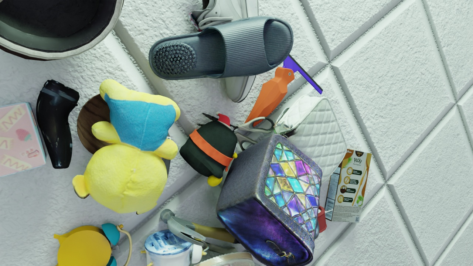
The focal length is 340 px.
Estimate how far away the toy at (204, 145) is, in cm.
65.1
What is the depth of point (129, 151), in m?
0.514
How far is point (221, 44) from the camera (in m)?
0.547
